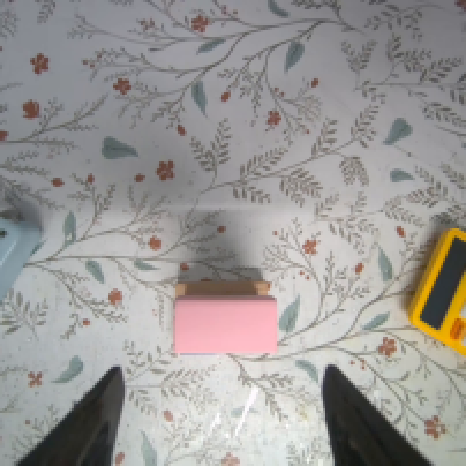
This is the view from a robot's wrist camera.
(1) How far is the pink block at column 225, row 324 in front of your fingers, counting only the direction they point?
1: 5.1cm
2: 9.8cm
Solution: 1
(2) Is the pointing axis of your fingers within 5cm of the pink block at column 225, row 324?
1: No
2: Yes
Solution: 2
